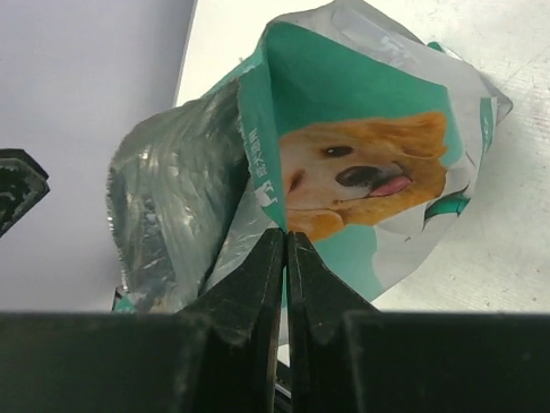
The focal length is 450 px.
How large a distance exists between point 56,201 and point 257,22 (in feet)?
1.190

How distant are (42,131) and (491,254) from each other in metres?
0.541

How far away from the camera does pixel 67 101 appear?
58.1 centimetres

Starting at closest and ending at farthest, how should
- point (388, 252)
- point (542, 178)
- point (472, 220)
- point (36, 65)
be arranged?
1. point (388, 252)
2. point (542, 178)
3. point (472, 220)
4. point (36, 65)

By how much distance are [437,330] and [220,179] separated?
0.362ft

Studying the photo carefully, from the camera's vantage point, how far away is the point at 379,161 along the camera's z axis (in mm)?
189

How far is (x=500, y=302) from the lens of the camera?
0.401m

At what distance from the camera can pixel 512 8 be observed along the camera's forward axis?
1.255 feet

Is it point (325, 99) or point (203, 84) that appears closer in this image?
point (325, 99)

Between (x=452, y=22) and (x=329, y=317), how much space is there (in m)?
0.424

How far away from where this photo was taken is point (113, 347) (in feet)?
0.107

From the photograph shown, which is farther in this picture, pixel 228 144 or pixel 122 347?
pixel 228 144

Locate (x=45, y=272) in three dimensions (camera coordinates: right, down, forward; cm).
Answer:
(-32.1, 9.1, 64.1)

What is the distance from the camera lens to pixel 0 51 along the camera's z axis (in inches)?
19.84

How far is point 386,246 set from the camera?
233 mm

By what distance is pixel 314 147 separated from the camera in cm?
16.7

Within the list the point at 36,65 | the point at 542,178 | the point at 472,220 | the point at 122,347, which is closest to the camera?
the point at 122,347

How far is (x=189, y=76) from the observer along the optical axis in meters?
0.640

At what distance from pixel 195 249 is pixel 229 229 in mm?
13

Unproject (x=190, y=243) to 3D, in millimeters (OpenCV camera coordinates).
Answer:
(-27, 12, 145)

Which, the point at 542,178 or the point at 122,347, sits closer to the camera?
the point at 122,347

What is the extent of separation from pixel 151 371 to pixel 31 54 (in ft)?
1.978

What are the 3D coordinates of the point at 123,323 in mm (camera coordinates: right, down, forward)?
(-11, 9, 34)
